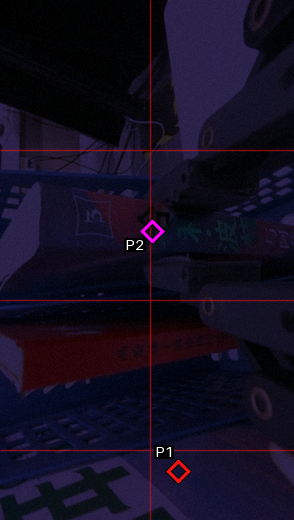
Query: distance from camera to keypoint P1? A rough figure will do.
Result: I'd say 13 cm.
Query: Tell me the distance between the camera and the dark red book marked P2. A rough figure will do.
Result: Estimated at 8 cm.
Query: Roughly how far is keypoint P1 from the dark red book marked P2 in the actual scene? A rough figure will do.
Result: Around 12 cm.
